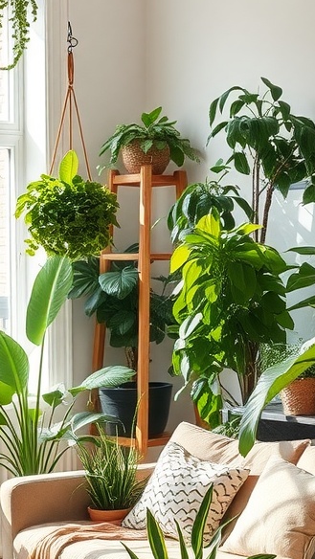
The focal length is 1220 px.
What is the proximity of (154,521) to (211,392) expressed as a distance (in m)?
1.61

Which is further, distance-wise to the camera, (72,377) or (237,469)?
(72,377)

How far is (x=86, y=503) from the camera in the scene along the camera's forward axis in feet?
16.6

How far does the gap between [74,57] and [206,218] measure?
5.56ft

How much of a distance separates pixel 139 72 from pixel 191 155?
773mm

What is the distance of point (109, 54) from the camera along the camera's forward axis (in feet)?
20.7

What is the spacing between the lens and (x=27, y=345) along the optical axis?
6124 millimetres

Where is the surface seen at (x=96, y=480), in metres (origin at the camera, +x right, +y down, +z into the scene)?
(-0.25, 0.83, 5.01)

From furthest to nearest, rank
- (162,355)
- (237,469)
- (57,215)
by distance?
1. (162,355)
2. (57,215)
3. (237,469)

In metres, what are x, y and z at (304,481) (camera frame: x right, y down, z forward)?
(0.50, 0.68, 4.10)

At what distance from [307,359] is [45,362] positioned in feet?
10.4

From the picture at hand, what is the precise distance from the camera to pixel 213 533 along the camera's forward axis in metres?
4.48

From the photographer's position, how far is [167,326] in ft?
18.2

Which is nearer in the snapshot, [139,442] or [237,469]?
[237,469]

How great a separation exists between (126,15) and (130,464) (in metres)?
2.51

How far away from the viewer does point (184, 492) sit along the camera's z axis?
4547mm

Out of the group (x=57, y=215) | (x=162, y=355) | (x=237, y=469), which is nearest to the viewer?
(x=237, y=469)

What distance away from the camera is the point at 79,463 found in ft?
20.1

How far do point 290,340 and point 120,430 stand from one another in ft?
3.28

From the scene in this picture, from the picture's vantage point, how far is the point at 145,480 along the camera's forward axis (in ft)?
16.8

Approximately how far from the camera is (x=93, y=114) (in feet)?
20.5

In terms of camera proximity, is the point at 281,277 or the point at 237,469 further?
the point at 281,277

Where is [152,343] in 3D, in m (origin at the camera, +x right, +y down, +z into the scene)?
(-0.02, 0.33, 6.25)
